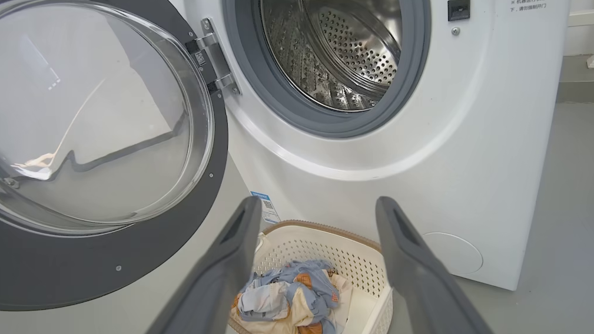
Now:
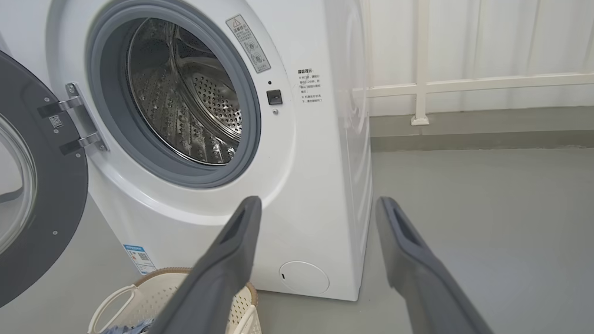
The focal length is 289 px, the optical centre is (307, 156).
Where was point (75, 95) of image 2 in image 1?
[210, 31]
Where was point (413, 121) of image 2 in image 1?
[592, 62]
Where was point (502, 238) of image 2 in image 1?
out of view
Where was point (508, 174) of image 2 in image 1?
out of view
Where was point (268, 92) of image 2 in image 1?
[451, 2]
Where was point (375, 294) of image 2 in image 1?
[544, 283]
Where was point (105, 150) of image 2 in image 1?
[237, 94]
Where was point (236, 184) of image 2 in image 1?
[379, 134]
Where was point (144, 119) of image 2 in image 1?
[275, 60]
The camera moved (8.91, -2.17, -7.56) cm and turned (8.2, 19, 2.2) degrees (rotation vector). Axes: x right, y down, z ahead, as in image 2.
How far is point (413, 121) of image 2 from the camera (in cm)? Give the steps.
Match in image 1: (592, 62)
Lens distortion: too large to triangulate
Depth ≈ 110.5 cm
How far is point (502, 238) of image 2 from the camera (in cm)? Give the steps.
Match in image 1: out of view, so can't triangulate
Depth ≈ 66.6 cm
